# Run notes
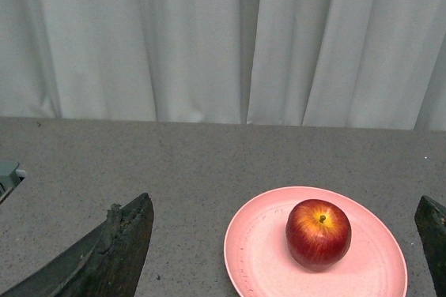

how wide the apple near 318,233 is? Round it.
My estimate is 3 inches.

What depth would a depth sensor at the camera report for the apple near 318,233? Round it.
Depth: 14 inches.

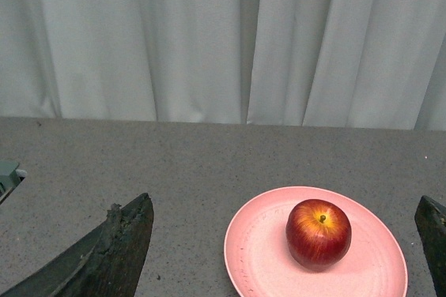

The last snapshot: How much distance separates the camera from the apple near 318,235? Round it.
Somewhere near 14 inches.

